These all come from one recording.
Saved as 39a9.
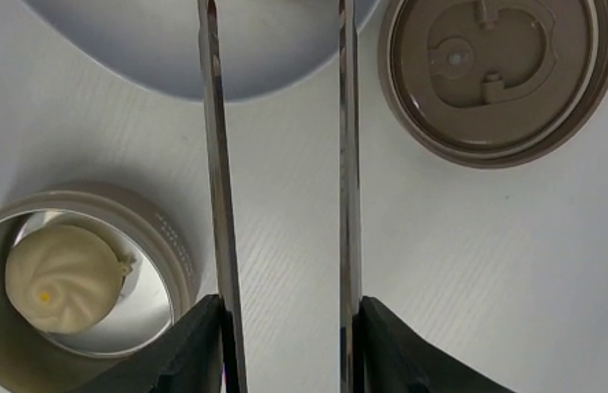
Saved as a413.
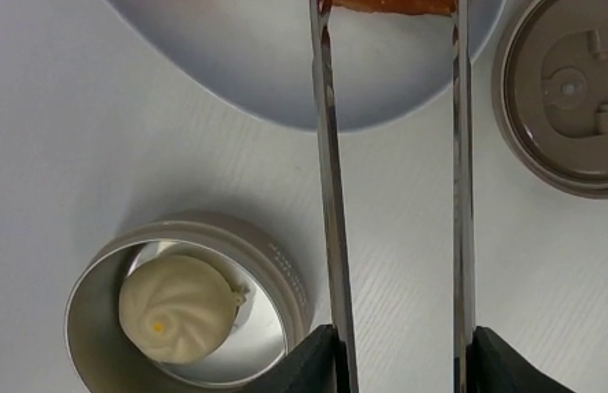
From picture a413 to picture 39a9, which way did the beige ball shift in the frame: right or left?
Left.

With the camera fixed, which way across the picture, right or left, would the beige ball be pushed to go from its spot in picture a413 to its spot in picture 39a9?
Left.

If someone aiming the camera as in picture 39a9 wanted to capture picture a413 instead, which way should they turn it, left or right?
Left.

